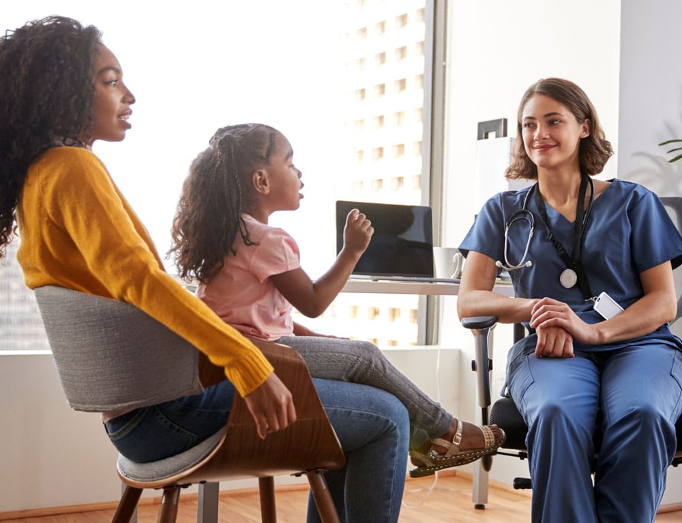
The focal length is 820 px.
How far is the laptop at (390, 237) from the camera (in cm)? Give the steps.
Endpoints: (336, 239), (432, 239)
Real span ≈ 32.8 cm
Span in pixels = 432 − 336 = 96 px
Distance = focal length × real span ÷ span in pixels = 820 × 32.8 ÷ 96 = 280.2 cm
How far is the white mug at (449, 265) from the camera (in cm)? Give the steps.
Endpoints: (448, 247), (448, 279)
Real span ≈ 11.4 cm
Span in pixels = 279 − 247 = 32 px
Distance = focal length × real span ÷ span in pixels = 820 × 11.4 ÷ 32 = 292.1 cm
